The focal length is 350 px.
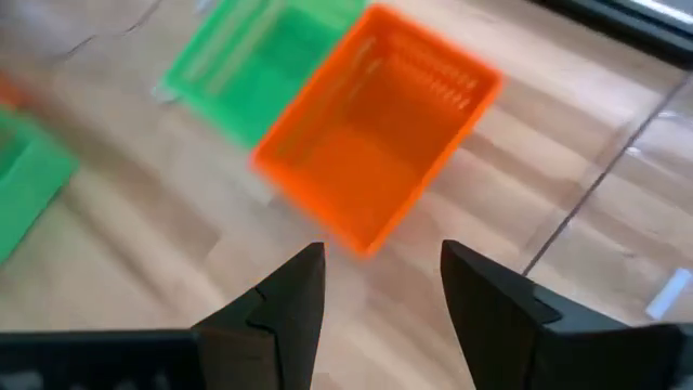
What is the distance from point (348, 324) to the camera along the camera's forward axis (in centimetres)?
28.9

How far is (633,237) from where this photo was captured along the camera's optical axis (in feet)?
0.862

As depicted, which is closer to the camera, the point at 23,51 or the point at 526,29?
the point at 526,29

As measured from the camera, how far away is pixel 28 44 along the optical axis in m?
0.419

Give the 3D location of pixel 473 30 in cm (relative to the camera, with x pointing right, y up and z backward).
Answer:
(10.7, 14.7, -31.3)

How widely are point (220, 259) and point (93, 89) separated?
0.252 meters

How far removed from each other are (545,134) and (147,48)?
411 mm

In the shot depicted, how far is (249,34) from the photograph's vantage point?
1.125 feet

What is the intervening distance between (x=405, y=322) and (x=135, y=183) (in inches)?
11.56

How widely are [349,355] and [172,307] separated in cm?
16.7

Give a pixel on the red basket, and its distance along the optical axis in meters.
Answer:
(373, 141), 0.308 meters

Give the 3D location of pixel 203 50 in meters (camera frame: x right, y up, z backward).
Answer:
(-0.137, 0.131, -0.318)

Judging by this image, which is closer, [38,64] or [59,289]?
[59,289]

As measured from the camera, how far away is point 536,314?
62 millimetres

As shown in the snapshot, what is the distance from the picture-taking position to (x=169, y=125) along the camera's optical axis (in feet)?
1.175

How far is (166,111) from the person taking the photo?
1.189 ft

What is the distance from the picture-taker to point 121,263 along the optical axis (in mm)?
337

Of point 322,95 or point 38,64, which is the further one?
point 38,64
